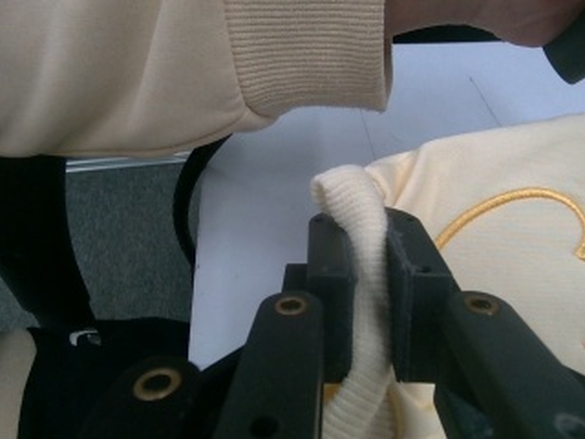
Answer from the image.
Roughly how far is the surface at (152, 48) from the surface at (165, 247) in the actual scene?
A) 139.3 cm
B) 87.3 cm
B
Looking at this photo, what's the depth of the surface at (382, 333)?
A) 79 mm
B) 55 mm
A
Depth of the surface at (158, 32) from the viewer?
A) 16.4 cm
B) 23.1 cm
A
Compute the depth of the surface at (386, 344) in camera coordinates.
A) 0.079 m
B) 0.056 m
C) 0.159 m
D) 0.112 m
A
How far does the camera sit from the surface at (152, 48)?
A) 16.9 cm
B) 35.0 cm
A
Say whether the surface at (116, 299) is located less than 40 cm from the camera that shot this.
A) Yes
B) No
B
